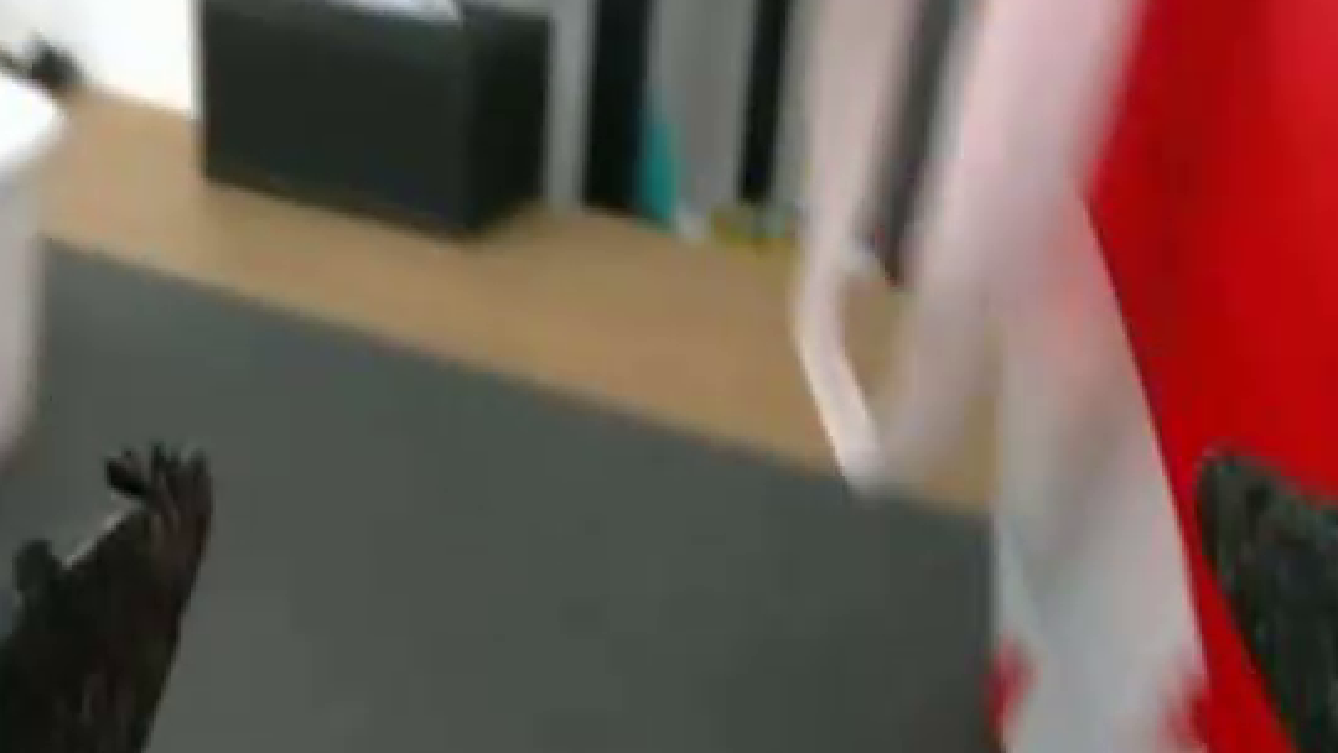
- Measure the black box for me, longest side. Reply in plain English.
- Along its longest axis, the black box measures 0.226 metres.
